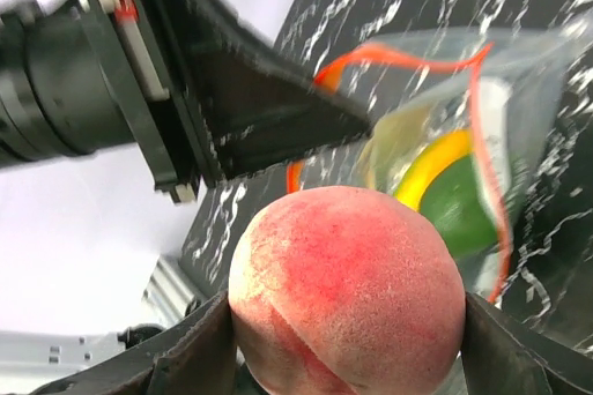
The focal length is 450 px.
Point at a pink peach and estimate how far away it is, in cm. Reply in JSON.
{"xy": [346, 298], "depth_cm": 11.3}
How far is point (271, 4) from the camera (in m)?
0.753
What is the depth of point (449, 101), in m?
0.467
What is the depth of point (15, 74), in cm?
17.3
